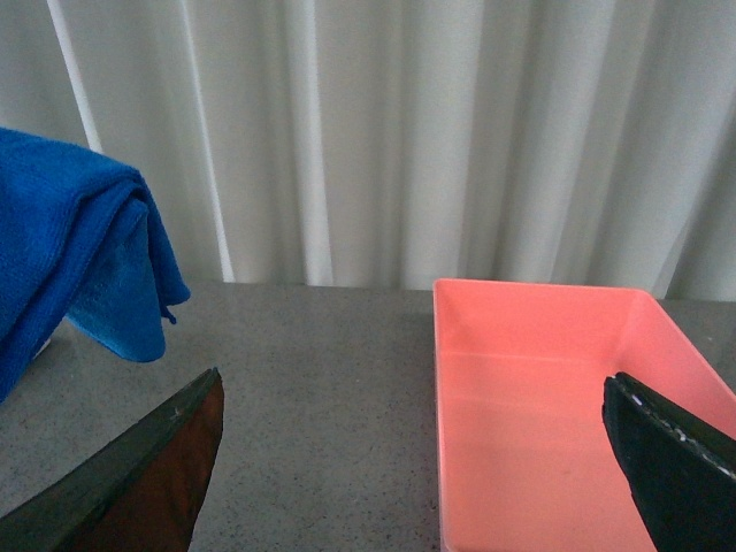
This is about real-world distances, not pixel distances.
From point (682, 43), how far is point (519, 413)? Tell me briefly. 46.7 centimetres or so.
If I'm looking through this camera, how far away is point (682, 43)? Tell me briefly. Roughly 52.8 centimetres.
Need depth of point (350, 454) from the camera. Tell me briefly. It's 44.2 centimetres away.
Depth estimate for point (703, 288), please. Tell me briefly. It's roughly 68.8 centimetres from the lens.
Tell me the distance from the camera to point (519, 413). Tell me briefly. Somewhere near 48.1 centimetres.
Find out if point (641, 167) is farther than 100 centimetres from the camera
(Y/N) N
Depth check: is point (303, 260) in front of point (541, 46) from the camera's point of view? (Y/N) N
